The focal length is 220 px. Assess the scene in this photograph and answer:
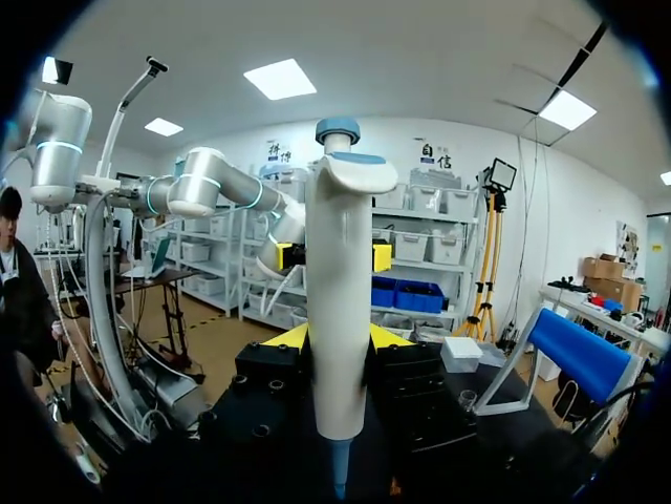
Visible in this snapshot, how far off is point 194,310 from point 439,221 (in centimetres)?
305.4

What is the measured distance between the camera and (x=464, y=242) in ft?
6.507

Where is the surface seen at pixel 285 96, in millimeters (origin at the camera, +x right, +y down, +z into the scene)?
(-607, -1668, 2016)

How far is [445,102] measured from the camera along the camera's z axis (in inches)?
70.97

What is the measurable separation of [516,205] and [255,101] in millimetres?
3360

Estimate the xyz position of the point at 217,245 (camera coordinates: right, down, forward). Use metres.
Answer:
(-1.833, -0.004, 2.958)

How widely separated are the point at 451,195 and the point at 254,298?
2274 millimetres

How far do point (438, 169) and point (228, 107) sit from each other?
2.745 m

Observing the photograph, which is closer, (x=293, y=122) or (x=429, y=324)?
(x=429, y=324)

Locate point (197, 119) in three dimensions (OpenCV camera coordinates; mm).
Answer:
(-2120, -1878, 2390)

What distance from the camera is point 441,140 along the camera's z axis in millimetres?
2181

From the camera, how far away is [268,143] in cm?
278.7

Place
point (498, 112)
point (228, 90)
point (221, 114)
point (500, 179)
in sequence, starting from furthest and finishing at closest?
point (221, 114)
point (228, 90)
point (498, 112)
point (500, 179)

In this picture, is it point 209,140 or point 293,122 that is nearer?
point 293,122

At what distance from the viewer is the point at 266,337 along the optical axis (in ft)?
6.653

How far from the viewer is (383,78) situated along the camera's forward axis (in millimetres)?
1644

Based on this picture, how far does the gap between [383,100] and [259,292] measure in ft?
8.655

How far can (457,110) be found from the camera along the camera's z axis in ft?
6.184

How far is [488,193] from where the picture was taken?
1536mm

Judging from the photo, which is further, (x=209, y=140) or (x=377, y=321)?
(x=209, y=140)

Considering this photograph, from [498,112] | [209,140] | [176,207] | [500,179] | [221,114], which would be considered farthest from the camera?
[209,140]

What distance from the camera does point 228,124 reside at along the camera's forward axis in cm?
269.8

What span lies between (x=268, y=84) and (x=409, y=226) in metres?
2.109
